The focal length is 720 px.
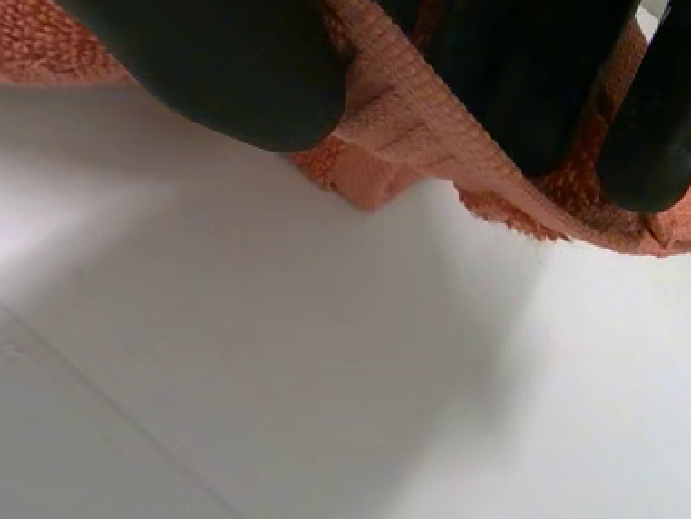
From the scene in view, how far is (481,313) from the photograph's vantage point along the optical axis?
0.20m

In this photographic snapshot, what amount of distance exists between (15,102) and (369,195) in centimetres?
9.0

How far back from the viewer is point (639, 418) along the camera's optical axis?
208 millimetres

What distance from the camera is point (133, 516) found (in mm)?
132

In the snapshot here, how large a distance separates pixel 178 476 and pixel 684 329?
0.19 metres

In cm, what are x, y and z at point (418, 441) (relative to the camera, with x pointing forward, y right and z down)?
(16.7, 1.7, 4.1)

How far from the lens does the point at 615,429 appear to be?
20.1 cm

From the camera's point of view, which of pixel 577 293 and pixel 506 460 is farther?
pixel 577 293

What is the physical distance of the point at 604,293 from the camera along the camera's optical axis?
9.44 inches

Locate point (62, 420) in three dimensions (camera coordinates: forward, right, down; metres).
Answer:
(0.135, -0.049, 0.028)

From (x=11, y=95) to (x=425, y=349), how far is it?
11.5 centimetres

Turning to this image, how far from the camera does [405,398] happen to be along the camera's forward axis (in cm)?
17.3

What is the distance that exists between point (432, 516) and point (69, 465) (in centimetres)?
7.3

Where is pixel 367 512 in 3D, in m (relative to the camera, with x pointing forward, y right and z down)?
(0.151, 0.005, 0.051)

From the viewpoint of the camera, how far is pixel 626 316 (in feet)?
0.78

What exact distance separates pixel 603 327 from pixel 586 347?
0.58 inches

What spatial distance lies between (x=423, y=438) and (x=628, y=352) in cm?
9.3

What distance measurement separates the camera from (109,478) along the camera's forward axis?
5.26 inches

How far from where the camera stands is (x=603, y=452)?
19.3cm
